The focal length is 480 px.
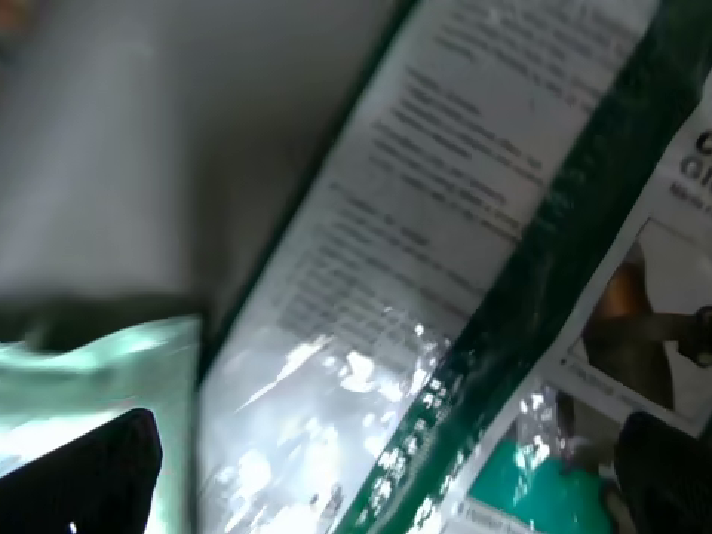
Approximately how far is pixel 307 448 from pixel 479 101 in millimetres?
99

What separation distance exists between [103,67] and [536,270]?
0.120 metres

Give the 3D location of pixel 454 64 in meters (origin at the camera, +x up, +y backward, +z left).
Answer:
(0.051, -0.119, -0.025)

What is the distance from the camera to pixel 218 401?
0.127 m

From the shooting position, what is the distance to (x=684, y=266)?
118 millimetres

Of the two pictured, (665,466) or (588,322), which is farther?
(588,322)

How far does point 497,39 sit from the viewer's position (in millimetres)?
117

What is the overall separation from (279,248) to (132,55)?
60 millimetres

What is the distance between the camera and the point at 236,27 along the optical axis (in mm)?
122

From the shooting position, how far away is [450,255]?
4.78 inches

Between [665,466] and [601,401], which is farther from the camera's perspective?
[601,401]

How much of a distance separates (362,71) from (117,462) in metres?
0.100

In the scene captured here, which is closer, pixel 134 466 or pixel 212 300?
pixel 134 466

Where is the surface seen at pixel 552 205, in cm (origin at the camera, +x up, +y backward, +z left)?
(1.6, -11.8, -5.0)

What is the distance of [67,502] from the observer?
7.5cm

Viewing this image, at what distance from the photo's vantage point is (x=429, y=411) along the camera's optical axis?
123 millimetres

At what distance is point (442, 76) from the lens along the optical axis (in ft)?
0.391
